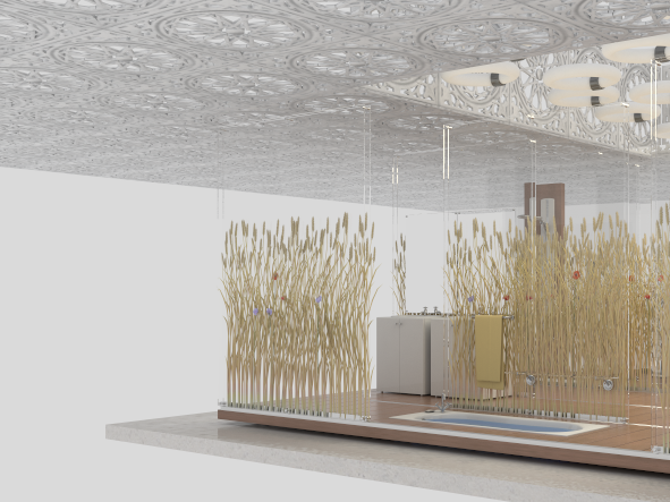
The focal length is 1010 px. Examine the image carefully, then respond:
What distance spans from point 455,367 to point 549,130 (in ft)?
7.50

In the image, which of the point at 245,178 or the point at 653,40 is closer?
the point at 653,40

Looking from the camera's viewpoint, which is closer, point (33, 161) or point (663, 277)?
point (663, 277)

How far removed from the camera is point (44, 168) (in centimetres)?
1429

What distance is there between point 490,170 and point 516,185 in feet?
1.02

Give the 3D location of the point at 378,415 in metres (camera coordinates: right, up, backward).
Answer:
(0.37, -1.42, -8.64)

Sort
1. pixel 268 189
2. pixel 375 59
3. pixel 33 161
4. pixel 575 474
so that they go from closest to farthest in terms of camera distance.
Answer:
pixel 575 474 < pixel 375 59 < pixel 268 189 < pixel 33 161

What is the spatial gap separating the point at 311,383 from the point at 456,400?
4.65ft

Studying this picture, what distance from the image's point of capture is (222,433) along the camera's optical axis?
877 cm

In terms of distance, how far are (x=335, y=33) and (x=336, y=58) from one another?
72 cm

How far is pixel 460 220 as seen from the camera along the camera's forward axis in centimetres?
911

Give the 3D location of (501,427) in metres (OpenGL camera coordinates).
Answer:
(1.36, -1.45, -8.11)

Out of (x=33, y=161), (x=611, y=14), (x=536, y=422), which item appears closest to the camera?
(x=611, y=14)

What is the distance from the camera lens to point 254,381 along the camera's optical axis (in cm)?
906

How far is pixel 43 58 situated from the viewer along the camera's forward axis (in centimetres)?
759

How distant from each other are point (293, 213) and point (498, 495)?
3.33 m

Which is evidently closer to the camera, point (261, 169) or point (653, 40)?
point (653, 40)

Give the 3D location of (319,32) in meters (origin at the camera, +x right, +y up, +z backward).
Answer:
(-0.10, 1.45, -6.75)

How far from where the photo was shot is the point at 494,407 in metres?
8.80

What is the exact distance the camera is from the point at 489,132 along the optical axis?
8.94 m

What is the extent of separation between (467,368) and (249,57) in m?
3.44

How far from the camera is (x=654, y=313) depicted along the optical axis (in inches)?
257

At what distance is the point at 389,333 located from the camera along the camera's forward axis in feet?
34.5
